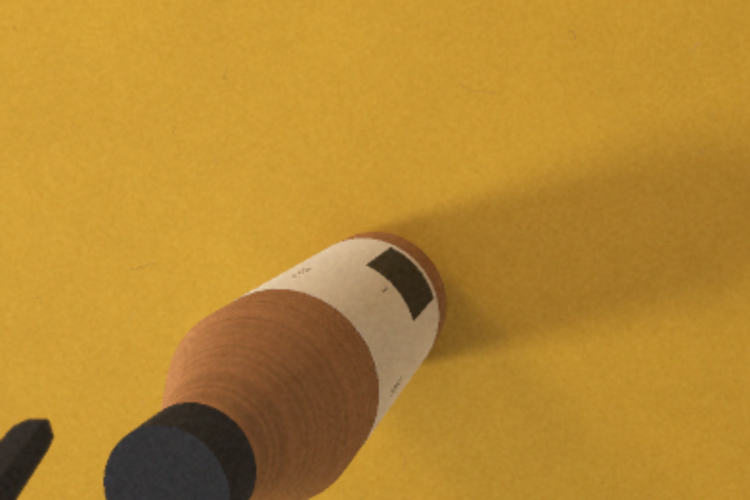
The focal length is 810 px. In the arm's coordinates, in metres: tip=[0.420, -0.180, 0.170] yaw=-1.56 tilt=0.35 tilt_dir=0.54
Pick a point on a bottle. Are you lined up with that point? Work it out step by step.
Bottle: at (276, 393)
Spot straight below the gripper: (542, 201)
Error right in the image ≈ -0.054 m
Error up in the image ≈ -0.028 m
Image right, in the arm's axes = (cos(yaw), sin(yaw)) = (cos(-1.56), sin(-1.56)) = (0.011, -1.000)
Image up, in the arm's axes = (-sin(yaw), cos(yaw)) = (1.000, 0.011)
Move = error right * image right + error up * image up = -0.054 * (0.011, -1.000) + (-0.028) * (1.000, 0.011) = (-0.029, 0.054) m
Target = tip + move = (0.420, -0.180) + (-0.029, 0.054) = (0.391, -0.126) m
Distance to move = sqrt((-0.029)^2 + 0.054^2) = 0.061 m
Lined up (within 0.02 m)? 0.061 >= 0.02, so no
